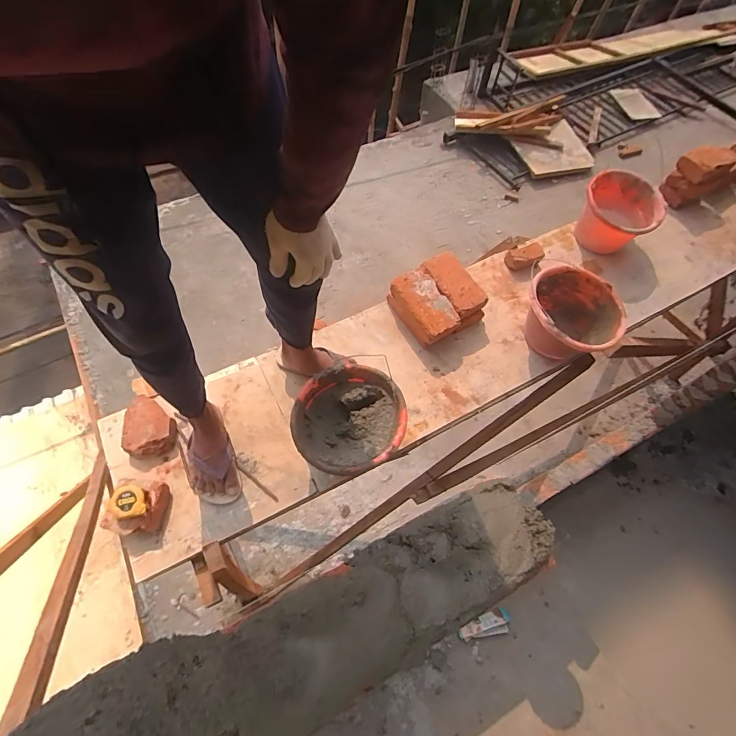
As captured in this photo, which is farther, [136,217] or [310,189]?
[136,217]

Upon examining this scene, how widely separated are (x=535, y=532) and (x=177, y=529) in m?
0.79

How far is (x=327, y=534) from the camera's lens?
204.9 centimetres

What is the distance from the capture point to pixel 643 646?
182.0 cm

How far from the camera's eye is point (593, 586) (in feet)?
6.36

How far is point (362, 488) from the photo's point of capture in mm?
2170

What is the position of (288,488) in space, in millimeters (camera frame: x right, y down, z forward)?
(-184, 281, 965)

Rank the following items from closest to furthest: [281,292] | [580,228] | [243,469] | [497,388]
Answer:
[281,292]
[243,469]
[497,388]
[580,228]

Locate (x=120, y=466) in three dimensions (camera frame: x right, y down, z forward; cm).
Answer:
(-57.6, 23.0, 96.7)

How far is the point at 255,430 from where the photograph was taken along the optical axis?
1.02m

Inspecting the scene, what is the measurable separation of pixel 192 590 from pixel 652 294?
2.20 metres

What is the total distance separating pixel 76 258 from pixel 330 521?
1.82 m

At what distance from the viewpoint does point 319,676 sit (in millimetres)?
355

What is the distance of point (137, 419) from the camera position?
96.6 centimetres

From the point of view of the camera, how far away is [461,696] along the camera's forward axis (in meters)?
1.71

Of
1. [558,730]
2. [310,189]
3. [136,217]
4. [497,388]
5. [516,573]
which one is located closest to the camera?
[516,573]

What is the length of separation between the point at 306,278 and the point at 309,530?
1.68 metres

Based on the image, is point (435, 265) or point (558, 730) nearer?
point (435, 265)

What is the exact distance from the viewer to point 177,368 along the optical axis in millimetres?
736

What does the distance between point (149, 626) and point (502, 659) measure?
5.037 feet

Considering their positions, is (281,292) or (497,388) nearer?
(281,292)

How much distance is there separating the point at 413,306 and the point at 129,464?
0.80m

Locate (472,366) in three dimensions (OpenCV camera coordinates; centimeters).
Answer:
(29.0, -0.5, 115.0)
